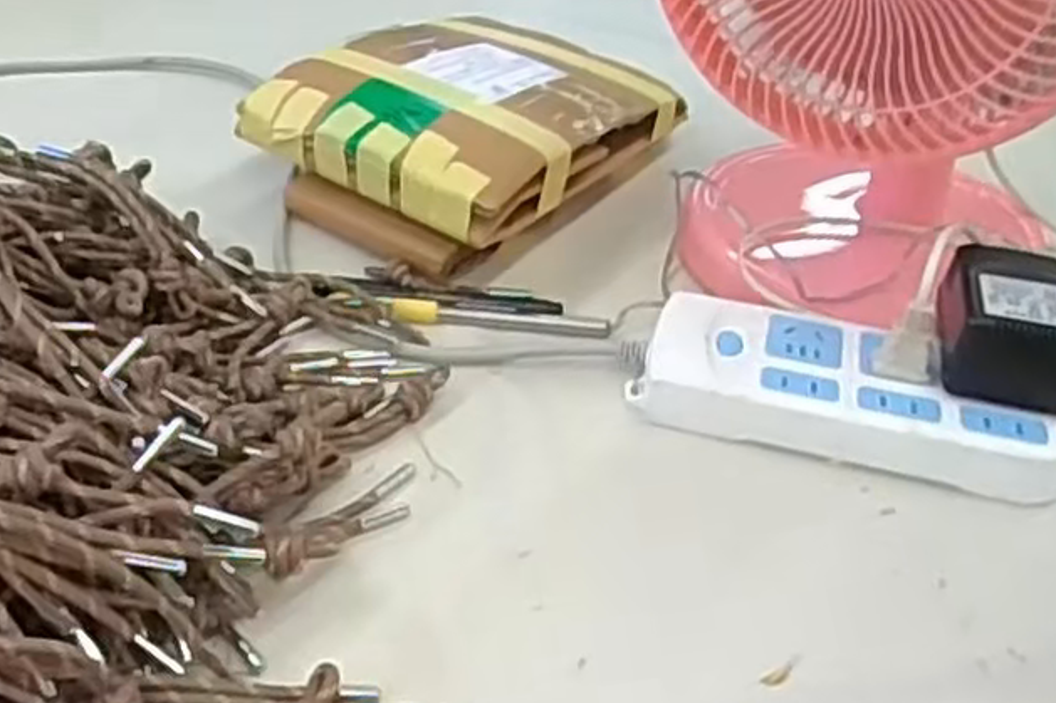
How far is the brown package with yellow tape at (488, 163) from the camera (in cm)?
69.0
